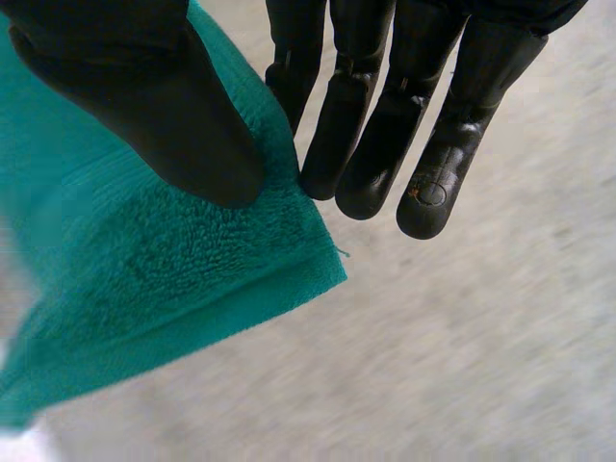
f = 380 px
What is the true 3D distance from pixel <491, 303> to pixel <576, 118>? Answer: I'd say 351 mm.
Depth estimate for pixel <271, 327>, please. Answer: Around 582 mm.
Find the depth of pixel <497, 201>. Answer: It's 620 mm away.
I'm wondering how far pixel <109, 416> is from pixel <592, 113>. Answer: 920 mm or so.
